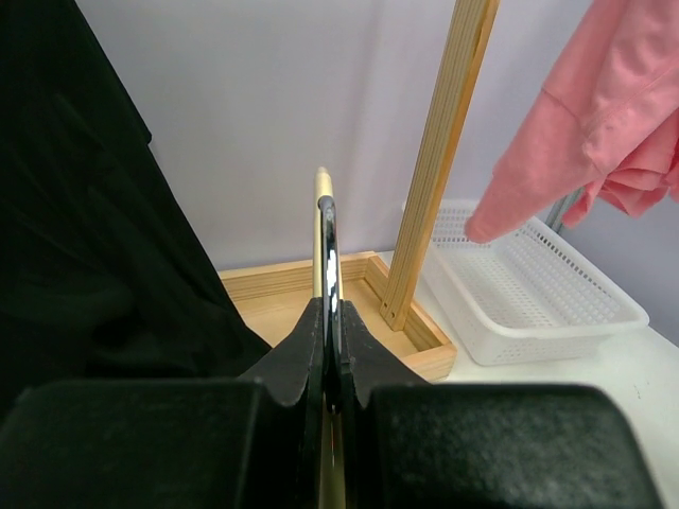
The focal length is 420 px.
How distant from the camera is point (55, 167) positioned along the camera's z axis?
1.019 ft

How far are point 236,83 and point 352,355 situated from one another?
0.518m

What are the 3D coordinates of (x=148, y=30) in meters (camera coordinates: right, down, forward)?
(-0.217, -0.256, 0.459)

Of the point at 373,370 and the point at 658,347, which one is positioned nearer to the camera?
the point at 373,370

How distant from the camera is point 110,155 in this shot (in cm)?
38.7

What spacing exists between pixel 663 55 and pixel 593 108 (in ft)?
0.193

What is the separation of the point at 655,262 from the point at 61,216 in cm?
93.5

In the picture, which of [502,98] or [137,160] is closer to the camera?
[137,160]

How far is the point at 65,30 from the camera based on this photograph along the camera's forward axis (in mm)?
362

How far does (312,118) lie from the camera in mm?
595

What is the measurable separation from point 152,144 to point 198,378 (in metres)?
0.327

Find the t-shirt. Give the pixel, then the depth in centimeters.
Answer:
[594, 127], 37.5 centimeters

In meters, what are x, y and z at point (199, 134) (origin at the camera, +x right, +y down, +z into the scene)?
(-0.187, -0.165, 0.546)

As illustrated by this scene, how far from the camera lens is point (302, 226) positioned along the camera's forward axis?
700 millimetres

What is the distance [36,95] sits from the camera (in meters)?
0.313

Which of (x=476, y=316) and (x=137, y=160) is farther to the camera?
(x=476, y=316)

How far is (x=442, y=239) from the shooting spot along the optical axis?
2.630 feet

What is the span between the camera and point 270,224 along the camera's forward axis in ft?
2.203
